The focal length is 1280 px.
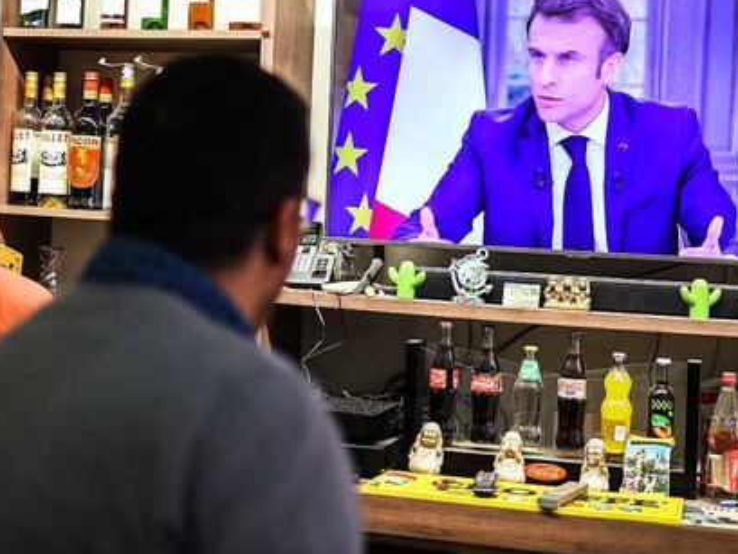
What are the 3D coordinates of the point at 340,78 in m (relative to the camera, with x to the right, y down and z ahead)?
(-0.08, -0.52, 3.34)

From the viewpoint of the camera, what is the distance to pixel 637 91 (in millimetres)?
3167

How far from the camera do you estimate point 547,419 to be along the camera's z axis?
127 inches

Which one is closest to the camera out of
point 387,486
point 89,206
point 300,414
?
point 300,414

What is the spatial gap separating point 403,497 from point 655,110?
1.14 metres

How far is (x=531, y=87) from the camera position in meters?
3.23

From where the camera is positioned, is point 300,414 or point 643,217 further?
point 643,217

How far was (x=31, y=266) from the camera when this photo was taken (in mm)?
3611

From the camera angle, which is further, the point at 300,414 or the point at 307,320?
the point at 307,320

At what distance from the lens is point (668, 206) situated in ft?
10.3

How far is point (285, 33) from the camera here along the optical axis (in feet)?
10.8

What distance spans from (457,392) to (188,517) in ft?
8.01

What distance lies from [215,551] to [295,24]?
2.72 metres

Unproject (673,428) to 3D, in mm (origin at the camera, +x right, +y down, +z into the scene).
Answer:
(733, 365, 3127)

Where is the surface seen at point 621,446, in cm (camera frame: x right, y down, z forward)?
(60, 40, 306)

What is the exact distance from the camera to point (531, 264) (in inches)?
134

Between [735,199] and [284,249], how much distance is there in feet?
7.72

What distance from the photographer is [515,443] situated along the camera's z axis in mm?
3014

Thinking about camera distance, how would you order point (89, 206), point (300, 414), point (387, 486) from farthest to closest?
point (89, 206) > point (387, 486) > point (300, 414)

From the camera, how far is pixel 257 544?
790 mm

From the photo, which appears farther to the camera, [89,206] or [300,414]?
[89,206]

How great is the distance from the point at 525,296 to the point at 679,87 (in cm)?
63

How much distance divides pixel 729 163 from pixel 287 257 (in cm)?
235
